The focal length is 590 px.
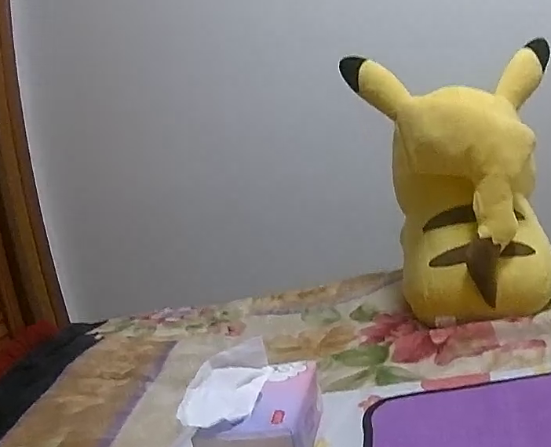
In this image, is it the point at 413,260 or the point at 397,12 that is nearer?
the point at 413,260

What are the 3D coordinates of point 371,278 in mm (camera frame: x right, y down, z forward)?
(187, 106, 1122)

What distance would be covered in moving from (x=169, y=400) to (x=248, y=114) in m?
1.301

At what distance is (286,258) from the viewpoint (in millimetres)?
1960

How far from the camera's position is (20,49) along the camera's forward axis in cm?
201.3

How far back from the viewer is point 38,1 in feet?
6.480

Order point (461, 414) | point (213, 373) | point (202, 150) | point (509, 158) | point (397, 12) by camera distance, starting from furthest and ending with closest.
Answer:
point (202, 150) → point (397, 12) → point (509, 158) → point (213, 373) → point (461, 414)

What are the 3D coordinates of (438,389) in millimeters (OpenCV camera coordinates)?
(173, 177, 589)

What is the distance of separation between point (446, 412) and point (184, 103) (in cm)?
160.3

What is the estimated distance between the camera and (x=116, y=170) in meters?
2.015

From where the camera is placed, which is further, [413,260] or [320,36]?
[320,36]

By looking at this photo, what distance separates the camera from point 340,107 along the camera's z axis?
6.106ft

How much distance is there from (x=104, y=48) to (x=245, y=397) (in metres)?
1.745

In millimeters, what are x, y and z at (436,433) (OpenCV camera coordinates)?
(145, 192, 496)

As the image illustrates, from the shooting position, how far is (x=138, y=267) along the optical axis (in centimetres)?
205.7

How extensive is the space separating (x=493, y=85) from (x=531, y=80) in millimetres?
906

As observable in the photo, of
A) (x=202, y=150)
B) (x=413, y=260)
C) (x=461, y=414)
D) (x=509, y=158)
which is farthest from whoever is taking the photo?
(x=202, y=150)

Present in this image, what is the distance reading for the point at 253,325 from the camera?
103.9 centimetres

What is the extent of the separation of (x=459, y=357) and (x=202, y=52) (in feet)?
4.905

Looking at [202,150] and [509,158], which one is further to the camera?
[202,150]

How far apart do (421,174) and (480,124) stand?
12.0 centimetres

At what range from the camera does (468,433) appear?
0.482m

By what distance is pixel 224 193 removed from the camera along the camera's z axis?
6.446 feet
